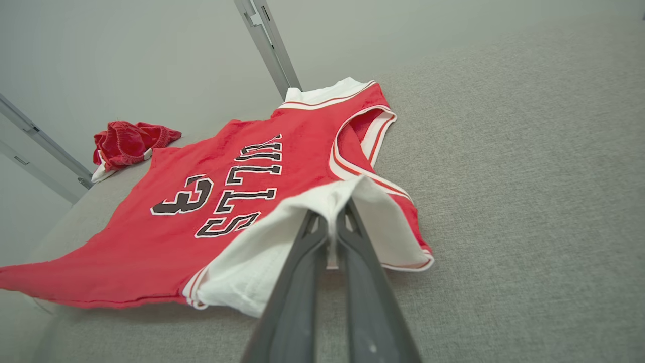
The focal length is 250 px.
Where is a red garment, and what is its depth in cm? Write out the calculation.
Position in the image: (128, 139)
Edge pixels: (127, 122), (142, 161)
Apparent span = √((142 − 127)² + (161 − 122)²) = 42 px
Real span ≈ 7.8 cm
Depth = focal length × real span / apparent span = 250 × 7.8 / 42 = 46.4 cm
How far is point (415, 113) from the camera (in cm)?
28.4
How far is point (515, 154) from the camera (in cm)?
20.4
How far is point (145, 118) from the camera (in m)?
0.861
